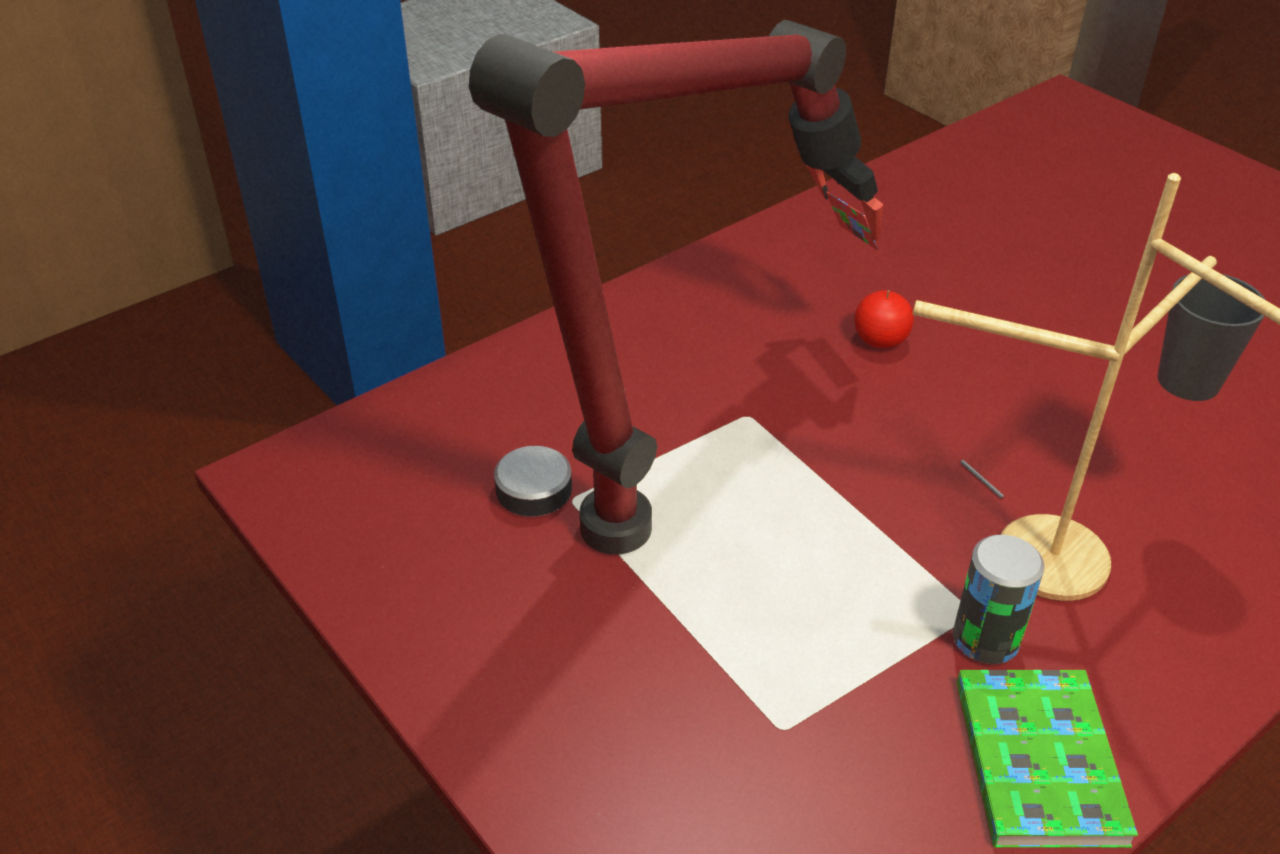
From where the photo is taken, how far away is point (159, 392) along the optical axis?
2.818m

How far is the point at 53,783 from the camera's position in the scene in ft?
6.845

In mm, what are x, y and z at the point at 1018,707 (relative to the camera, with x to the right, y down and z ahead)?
(353, 262, 1198)

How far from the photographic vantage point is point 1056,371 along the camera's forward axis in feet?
5.241

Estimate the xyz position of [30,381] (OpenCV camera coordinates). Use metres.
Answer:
(-1.351, -0.101, 2.845)

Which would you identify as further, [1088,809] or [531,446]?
[531,446]

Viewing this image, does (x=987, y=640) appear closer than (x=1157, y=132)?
Yes

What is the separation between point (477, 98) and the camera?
0.965 meters

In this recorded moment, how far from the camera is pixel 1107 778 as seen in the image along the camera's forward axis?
114.1 cm

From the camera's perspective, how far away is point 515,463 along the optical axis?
142.2 cm

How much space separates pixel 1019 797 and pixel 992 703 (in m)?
0.100

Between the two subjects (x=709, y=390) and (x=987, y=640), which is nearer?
(x=987, y=640)

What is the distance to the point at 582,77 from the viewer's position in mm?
960

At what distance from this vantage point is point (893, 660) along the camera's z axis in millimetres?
1262

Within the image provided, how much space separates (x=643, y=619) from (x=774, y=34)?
0.616 meters

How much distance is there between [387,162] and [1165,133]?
135.2 cm

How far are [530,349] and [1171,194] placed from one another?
0.818 m
